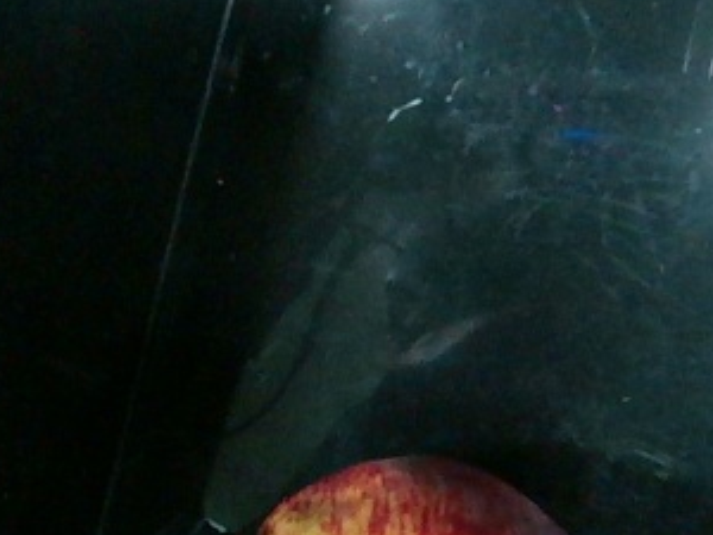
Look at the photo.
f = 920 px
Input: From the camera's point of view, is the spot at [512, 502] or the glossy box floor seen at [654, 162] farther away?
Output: the glossy box floor seen at [654, 162]
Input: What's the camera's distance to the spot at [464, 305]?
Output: about 202 millimeters
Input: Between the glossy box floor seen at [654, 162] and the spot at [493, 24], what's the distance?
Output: about 44 millimeters
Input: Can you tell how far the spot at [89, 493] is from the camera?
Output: about 226 millimeters
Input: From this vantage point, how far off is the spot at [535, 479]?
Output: about 205 millimeters
